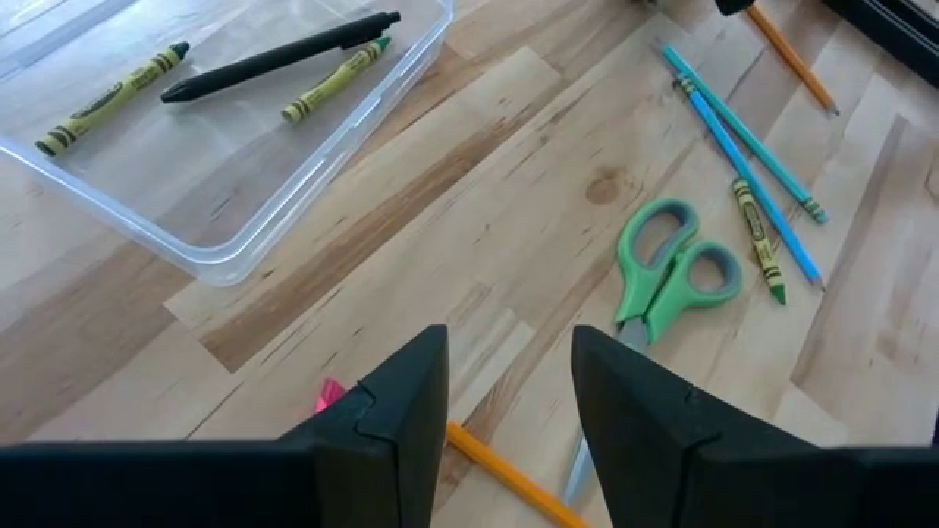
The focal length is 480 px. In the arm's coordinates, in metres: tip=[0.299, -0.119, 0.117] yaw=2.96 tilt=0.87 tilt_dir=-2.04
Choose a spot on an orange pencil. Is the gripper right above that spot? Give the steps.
Orange pencil: at (461, 439)
Spot straight below the gripper: (411, 426)
Error right in the picture ~ 0.021 m
Error up in the picture ~ -0.005 m
Picture right, in the arm's axes = (cos(yaw), sin(yaw)) = (cos(2.96), sin(2.96)) = (-0.984, 0.181)
Picture up, in the arm's axes = (-sin(yaw), cos(yaw)) = (-0.181, -0.984)
Move = error right * picture right + error up * picture up = 0.021 * (-0.984, 0.181) + (-0.005) * (-0.181, -0.984) = (-0.020, 0.009) m
New position = tip + move = (0.299, -0.119) + (-0.020, 0.009) = (0.279, -0.110) m
Distance to move = sqrt((-0.020)**2 + 0.009**2) = 0.022 m
Lined up (within 0.02 m)? 0.022 >= 0.02, so no
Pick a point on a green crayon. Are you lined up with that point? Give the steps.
Green crayon: at (99, 110)
Spot straight below the gripper: (411, 426)
Error right in the picture ~ -0.164 m
Error up in the picture ~ 0.140 m
Picture right, in the arm's axes = (cos(yaw), sin(yaw)) = (cos(2.96), sin(2.96)) = (-0.984, 0.181)
Picture up, in the arm's axes = (-sin(yaw), cos(yaw)) = (-0.181, -0.984)
Move = error right * picture right + error up * picture up = -0.164 * (-0.984, 0.181) + 0.140 * (-0.181, -0.984) = (0.136, -0.167) m
New position = tip + move = (0.299, -0.119) + (0.136, -0.167) = (0.435, -0.286) m
Distance to move = sqrt(0.136**2 + (-0.167)**2) = 0.215 m
Lined up (within 0.02 m)? 0.215 >= 0.02, so no
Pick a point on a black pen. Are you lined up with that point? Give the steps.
Black pen: at (360, 31)
Spot straight below the gripper: (411, 426)
Error right in the picture ~ -0.049 m
Error up in the picture ~ 0.223 m
Picture right, in the arm's axes = (cos(yaw), sin(yaw)) = (cos(2.96), sin(2.96)) = (-0.984, 0.181)
Picture up, in the arm's axes = (-sin(yaw), cos(yaw)) = (-0.181, -0.984)
Move = error right * picture right + error up * picture up = -0.049 * (-0.984, 0.181) + 0.223 * (-0.181, -0.984) = (0.008, -0.228) m
New position = tip + move = (0.299, -0.119) + (0.008, -0.228) = (0.307, -0.347) m
Distance to move = sqrt(0.008**2 + (-0.228)**2) = 0.228 m
Lined up (within 0.02 m)? 0.228 >= 0.02, so no
